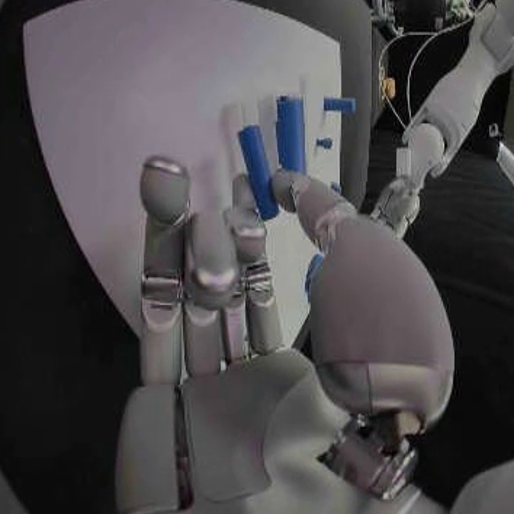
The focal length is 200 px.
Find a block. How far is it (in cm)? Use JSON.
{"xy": [289, 131], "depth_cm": 14.7}
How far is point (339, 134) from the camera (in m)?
0.32
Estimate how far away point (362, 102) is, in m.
0.44
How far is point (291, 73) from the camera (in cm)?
17.2
